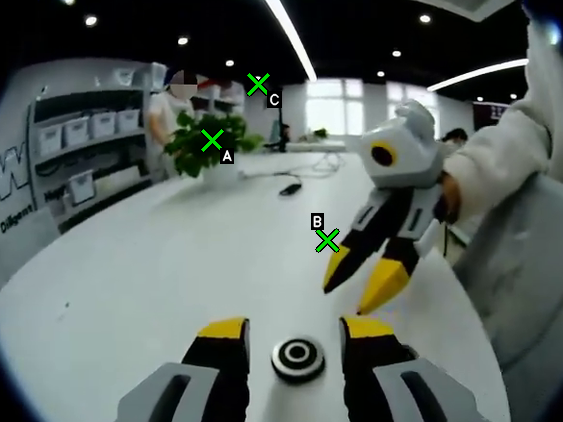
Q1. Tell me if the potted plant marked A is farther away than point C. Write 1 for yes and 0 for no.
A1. 0

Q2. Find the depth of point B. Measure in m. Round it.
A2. It's roughly 0.33 m from the lens.

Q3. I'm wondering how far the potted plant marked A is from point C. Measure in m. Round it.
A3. Around 5.02 m.

